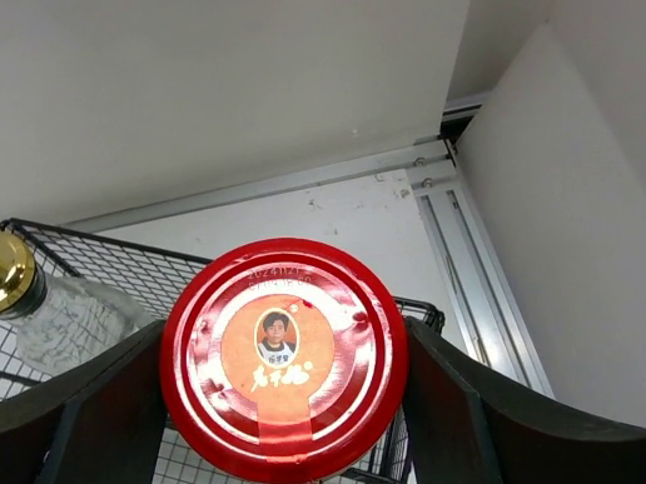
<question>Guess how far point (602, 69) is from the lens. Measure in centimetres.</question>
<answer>About 38.6cm</answer>
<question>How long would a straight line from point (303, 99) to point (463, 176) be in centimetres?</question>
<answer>About 23.1cm</answer>
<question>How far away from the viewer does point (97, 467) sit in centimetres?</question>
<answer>About 8.5cm</answer>
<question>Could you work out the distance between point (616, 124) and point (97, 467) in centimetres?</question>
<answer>About 41.5cm</answer>
